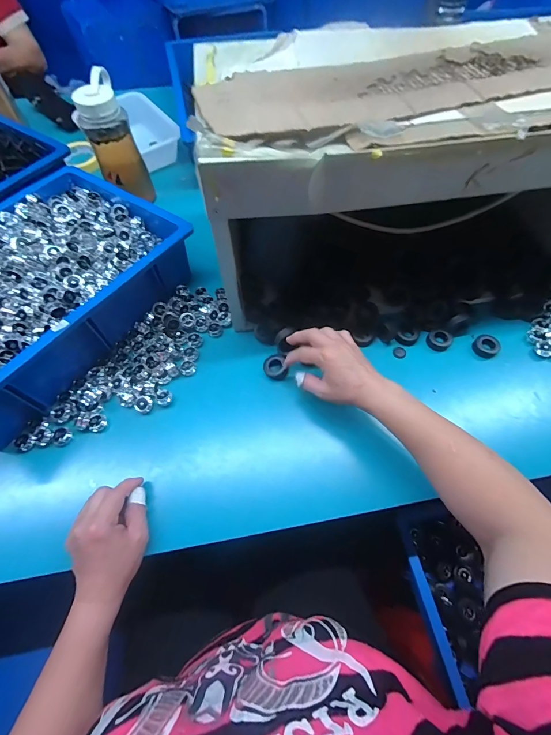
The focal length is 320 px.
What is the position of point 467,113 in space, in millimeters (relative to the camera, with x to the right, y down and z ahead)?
(215, -284, 361)

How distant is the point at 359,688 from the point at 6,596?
0.767 metres

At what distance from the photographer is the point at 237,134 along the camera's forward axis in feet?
1.058

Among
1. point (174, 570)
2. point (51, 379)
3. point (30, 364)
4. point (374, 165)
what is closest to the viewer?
point (374, 165)

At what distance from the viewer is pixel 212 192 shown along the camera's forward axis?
33.5 centimetres

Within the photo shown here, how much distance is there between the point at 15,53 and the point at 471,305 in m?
1.565

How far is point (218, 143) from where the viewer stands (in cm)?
31.5

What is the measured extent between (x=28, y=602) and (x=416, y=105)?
3.544 feet

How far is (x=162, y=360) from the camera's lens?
0.508 metres

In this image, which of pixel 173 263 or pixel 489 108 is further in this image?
pixel 173 263

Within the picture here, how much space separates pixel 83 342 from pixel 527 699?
556mm

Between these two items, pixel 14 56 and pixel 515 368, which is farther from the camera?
pixel 14 56

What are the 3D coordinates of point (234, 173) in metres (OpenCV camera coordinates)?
(-0.042, -0.197, 0.329)

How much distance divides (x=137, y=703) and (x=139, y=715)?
0.044 feet

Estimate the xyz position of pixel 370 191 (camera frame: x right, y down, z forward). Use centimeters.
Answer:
(10.6, -19.6, 36.0)

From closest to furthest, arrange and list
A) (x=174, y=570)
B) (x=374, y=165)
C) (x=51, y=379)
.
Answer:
1. (x=374, y=165)
2. (x=51, y=379)
3. (x=174, y=570)

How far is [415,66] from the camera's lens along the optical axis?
41.2cm

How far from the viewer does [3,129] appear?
0.643 metres

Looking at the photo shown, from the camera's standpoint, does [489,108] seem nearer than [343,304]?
Yes

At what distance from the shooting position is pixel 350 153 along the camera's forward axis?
32.8 cm

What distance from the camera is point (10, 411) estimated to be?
0.431m

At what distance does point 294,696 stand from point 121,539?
0.235 metres

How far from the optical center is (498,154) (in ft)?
1.137
